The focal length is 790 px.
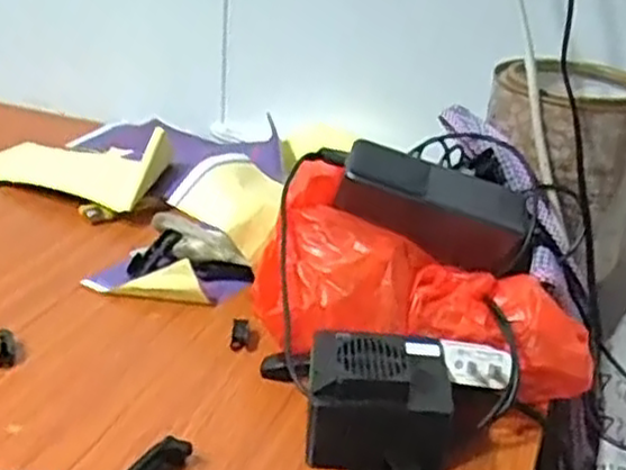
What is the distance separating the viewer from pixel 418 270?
0.53 meters

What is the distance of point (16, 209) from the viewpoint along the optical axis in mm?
691

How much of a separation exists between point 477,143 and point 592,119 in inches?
3.47

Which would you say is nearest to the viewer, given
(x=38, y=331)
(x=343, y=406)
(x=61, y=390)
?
(x=343, y=406)

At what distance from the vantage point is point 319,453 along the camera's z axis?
1.416 ft

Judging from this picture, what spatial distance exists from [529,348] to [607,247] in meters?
0.20

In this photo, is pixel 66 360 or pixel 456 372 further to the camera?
pixel 66 360

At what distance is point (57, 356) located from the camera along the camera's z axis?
20.45 inches

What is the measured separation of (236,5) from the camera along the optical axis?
97.6 centimetres

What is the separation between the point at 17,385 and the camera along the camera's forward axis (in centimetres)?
48.6

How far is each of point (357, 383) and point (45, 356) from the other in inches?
8.70

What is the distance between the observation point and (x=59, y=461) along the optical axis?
42.7 centimetres

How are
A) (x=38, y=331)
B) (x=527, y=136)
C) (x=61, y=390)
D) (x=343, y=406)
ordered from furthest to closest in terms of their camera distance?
(x=527, y=136), (x=38, y=331), (x=61, y=390), (x=343, y=406)

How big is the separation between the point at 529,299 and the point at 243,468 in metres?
0.21

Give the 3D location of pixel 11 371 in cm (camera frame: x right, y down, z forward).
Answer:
(-18.7, 8.5, 49.7)

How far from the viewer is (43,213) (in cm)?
68.8

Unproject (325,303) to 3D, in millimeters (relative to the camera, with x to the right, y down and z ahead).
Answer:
(8, 42, 492)

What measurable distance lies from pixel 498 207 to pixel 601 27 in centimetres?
28.2

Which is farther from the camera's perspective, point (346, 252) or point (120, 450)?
point (346, 252)

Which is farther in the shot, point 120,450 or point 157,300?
point 157,300

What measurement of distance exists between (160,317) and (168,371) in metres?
0.06

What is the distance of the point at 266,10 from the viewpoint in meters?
0.95

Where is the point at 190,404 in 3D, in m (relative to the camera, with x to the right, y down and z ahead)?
(-0.073, 0.101, 0.474)
